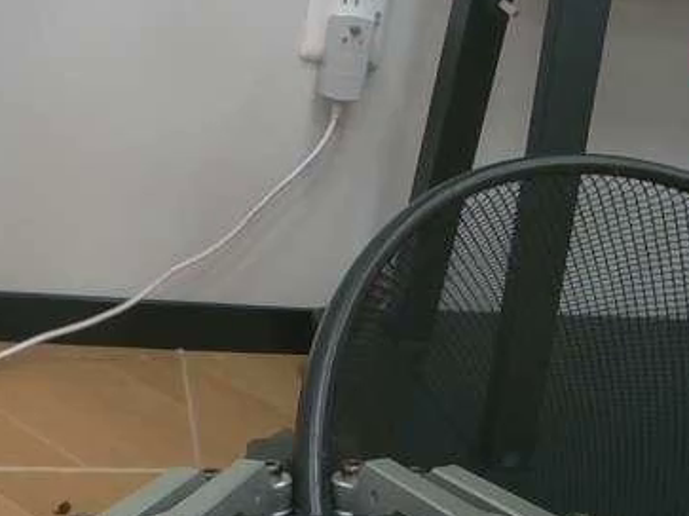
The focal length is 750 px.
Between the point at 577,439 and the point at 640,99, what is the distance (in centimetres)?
44.2

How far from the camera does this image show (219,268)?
33.43 inches

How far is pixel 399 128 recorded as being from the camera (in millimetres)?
848

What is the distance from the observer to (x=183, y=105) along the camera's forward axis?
77.0cm

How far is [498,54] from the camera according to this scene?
0.694 meters

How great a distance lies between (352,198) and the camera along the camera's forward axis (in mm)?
863

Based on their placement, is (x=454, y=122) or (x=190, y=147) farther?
(x=190, y=147)

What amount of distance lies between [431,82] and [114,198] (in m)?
0.367

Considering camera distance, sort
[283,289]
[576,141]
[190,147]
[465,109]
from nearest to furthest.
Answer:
[576,141], [465,109], [190,147], [283,289]

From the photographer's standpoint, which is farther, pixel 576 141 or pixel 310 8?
pixel 310 8

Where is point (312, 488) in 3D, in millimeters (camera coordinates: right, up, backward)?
(-8, -58, -188)

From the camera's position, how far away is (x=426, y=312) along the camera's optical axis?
30.78 inches

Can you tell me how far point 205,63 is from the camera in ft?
2.498

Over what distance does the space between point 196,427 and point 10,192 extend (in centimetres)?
31.4

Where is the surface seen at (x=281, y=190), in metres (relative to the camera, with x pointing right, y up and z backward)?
(-0.072, 0.076, -0.836)

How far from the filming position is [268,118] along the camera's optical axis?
0.800m

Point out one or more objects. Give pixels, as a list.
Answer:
- mesh [680,422]
- white cable [69,329]

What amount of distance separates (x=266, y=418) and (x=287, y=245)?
20.5 cm
